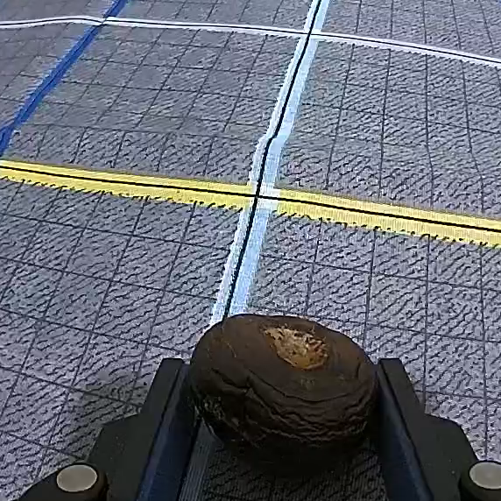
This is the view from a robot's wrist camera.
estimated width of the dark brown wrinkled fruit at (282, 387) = 4cm
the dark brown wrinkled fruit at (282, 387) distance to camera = 10cm
